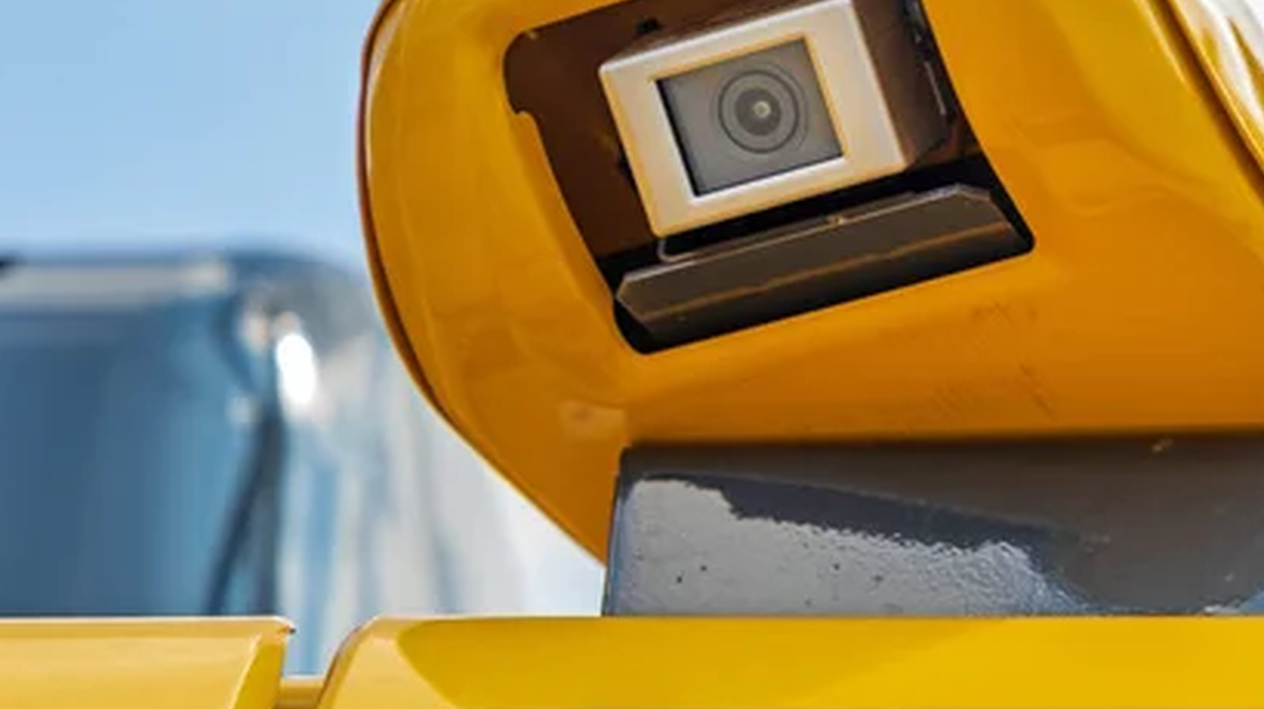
Depth of the yellow camera housing at 1034,81 from the viewer, in inches? Leave out the unit.
Answer:
37.5
Is the separation between the white square lens bezel at 738,41 and the camera under 50 inches? Reply YES or NO.
Answer:
YES
Let me check the distance from the yellow camera housing at 1034,81 to the white square lens bezel at 738,41. Answer in inches. Leave out the unit.
Answer:
2.8
Depth to the gray metal base at 1012,528, please. Answer in inches. Leave out the unit.
Answer:
39.7
Depth of point 744,460 from the viewer, in inches? Leave out the unit.
Answer:
41.0
What's the depth of point 738,97 in this frame, in inches? Leave out the unit.
Answer:
38.2
